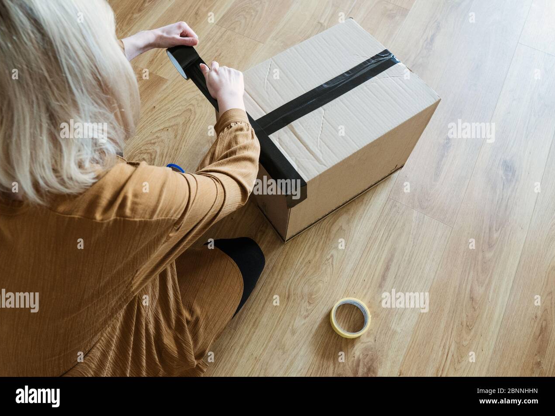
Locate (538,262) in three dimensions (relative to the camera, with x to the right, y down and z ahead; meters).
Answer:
(0.78, 0.16, 1.24)

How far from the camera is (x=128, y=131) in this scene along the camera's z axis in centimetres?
67

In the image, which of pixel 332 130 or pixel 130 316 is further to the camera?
pixel 332 130

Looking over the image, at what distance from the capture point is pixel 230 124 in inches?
32.8

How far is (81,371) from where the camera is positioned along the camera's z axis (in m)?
0.71

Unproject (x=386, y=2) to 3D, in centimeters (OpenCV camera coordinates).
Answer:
(44, -82, 165)

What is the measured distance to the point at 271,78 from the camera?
3.41 ft

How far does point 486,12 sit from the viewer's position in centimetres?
164

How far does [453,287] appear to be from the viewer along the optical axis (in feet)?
3.95

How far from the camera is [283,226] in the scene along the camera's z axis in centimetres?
115

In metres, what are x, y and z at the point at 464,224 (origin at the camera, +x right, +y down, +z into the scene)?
(0.58, 0.05, 1.29)

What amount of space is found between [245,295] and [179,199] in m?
0.50

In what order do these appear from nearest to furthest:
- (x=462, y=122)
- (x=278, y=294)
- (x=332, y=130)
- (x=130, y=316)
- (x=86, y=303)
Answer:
(x=86, y=303) < (x=130, y=316) < (x=332, y=130) < (x=278, y=294) < (x=462, y=122)

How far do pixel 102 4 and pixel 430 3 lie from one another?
150cm

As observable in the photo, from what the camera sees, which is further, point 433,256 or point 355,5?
point 355,5

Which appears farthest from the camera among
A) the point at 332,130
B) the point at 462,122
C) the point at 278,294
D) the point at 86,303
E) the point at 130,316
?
the point at 462,122

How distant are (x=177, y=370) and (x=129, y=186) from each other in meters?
0.53

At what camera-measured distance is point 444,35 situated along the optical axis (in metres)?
1.59

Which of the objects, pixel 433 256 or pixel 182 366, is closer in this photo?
pixel 182 366

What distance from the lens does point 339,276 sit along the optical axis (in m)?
1.21

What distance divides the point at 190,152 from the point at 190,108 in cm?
18

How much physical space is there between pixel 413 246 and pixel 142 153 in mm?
915

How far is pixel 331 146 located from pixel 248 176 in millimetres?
264
